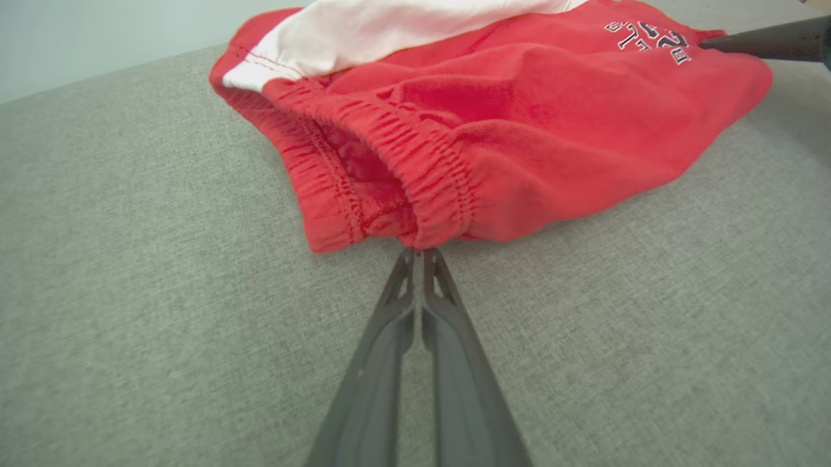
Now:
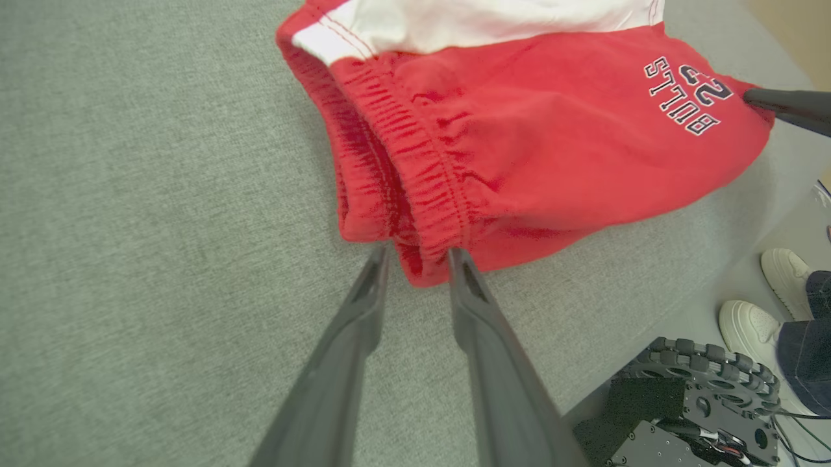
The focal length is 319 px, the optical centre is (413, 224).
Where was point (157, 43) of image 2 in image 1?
[195, 351]
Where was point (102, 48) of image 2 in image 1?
[124, 370]
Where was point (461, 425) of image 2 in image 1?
out of view
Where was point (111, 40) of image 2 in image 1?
[136, 351]
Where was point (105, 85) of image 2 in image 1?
[125, 445]
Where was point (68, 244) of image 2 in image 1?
out of view
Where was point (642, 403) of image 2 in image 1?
out of view
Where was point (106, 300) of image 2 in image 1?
out of view
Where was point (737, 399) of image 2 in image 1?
out of view
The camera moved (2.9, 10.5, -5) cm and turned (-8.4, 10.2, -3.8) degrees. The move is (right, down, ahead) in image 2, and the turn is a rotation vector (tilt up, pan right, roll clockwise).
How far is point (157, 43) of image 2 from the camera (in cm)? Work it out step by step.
Same point in image 1: (195, 351)
Lens distortion: too large to triangulate
Depth by eye ≈ 14.1 cm
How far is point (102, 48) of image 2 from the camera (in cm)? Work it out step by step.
Same point in image 1: (124, 370)
Lens distortion: too large to triangulate
Depth by eye ≈ 13.4 cm
